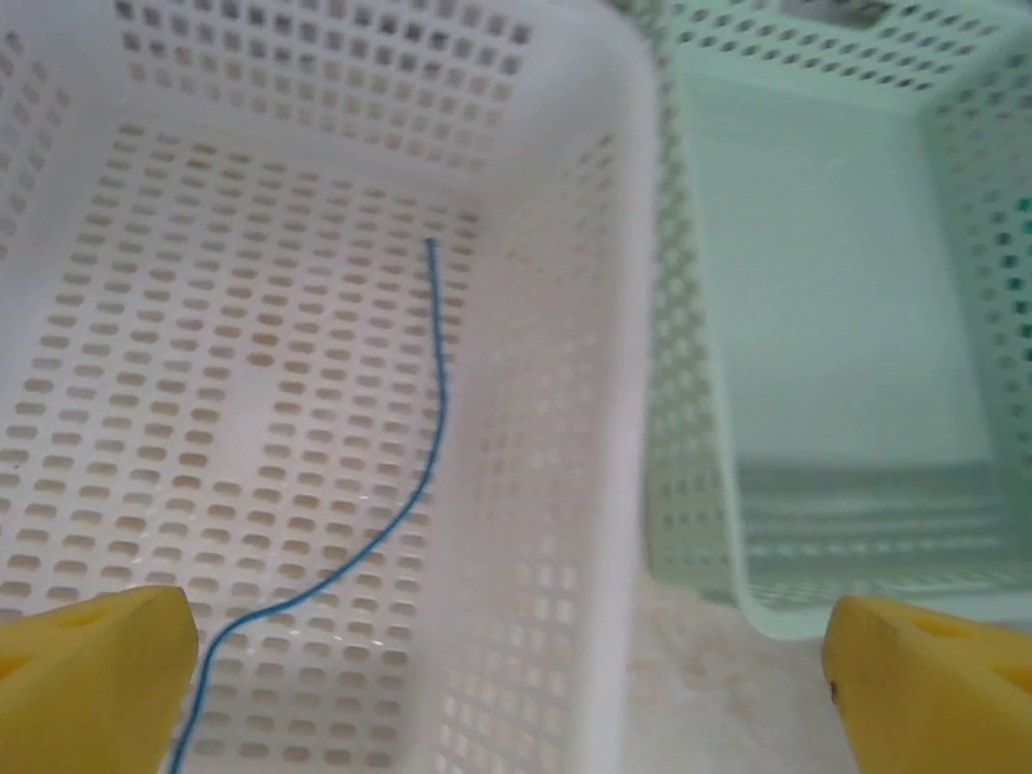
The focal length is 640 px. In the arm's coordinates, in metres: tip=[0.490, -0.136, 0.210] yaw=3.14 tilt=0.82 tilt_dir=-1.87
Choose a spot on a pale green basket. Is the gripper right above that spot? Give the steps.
Pale green basket: pixel (839, 323)
Spot straight below the gripper: (374, 607)
Offset right in the picture: about 0.259 m
Offset up in the picture: about 0.159 m
Picture right, in the arm's axes = (cos(yaw), sin(yaw)) = (cos(3.14), sin(3.14)) = (-1.000, 0.002)
Picture up, in the arm's axes = (-sin(yaw), cos(yaw)) = (-0.002, -1.000)
Move = offset right * picture right + offset up * picture up = 0.259 * (-1.000, 0.002) + 0.159 * (-0.002, -1.000) = (-0.259, -0.158) m
New position = tip + move = (0.490, -0.136) + (-0.259, -0.158) = (0.231, -0.294) m
Distance to move = sqrt((-0.259)^2 + (-0.158)^2) = 0.303 m
Lined up (within 0.02 m)? 0.303 >= 0.02, so no
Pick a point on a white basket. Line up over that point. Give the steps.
White basket: pixel (532, 145)
Spot straight below the gripper: (374, 607)
Offset right in the picture: about 0.055 m
Offset up in the picture: about 0.207 m
Picture right, in the arm's axes = (cos(yaw), sin(yaw)) = (cos(3.14), sin(3.14)) = (-1.000, 0.002)
Picture up, in the arm's axes = (-sin(yaw), cos(yaw)) = (-0.002, -1.000)
Move = offset right * picture right + offset up * picture up = 0.055 * (-1.000, 0.002) + 0.207 * (-0.002, -1.000) = (-0.055, -0.207) m
New position = tip + move = (0.490, -0.136) + (-0.055, -0.207) = (0.435, -0.343) m
Distance to move = sqrt((-0.055)^2 + (-0.207)^2) = 0.214 m
Lined up before moving (within 0.02 m)? 0.214 >= 0.02, so no
